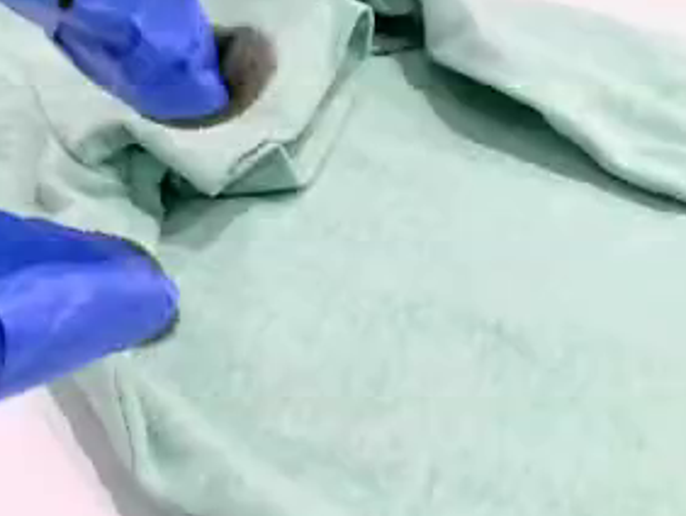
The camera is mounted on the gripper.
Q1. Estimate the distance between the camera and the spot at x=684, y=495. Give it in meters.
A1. The depth is 0.163 m.

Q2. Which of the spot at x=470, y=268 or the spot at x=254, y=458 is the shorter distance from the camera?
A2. The closer one is the spot at x=254, y=458.

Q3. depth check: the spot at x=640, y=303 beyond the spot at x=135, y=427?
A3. yes

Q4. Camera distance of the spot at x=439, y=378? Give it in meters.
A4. Its depth is about 0.185 m.

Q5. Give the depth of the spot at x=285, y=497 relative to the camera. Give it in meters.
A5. The camera is 0.157 m from the spot at x=285, y=497.

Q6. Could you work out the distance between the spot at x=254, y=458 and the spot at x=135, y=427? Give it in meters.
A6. 0.020 m

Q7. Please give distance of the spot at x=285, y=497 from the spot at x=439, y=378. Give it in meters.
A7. Approximately 0.041 m.

